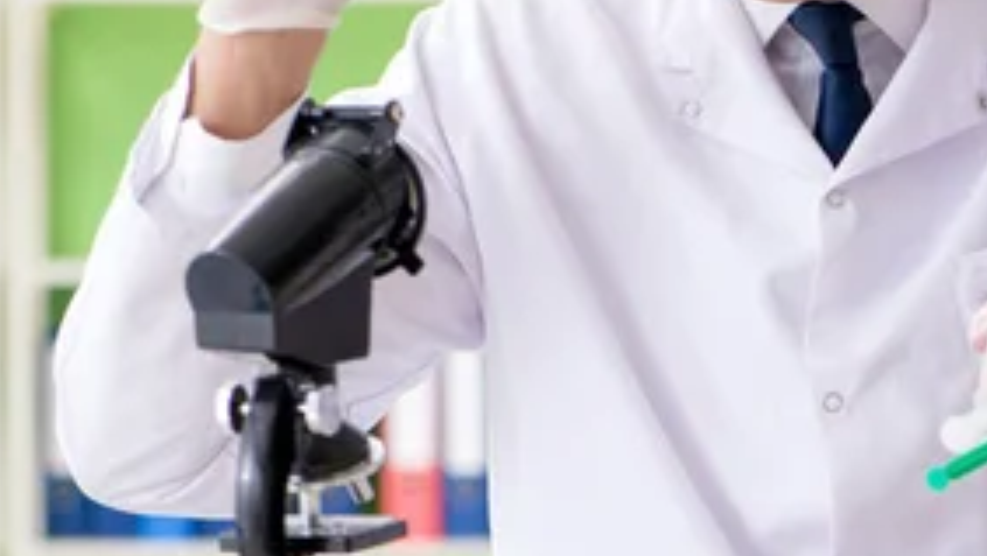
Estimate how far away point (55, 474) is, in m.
5.10
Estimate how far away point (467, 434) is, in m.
4.95
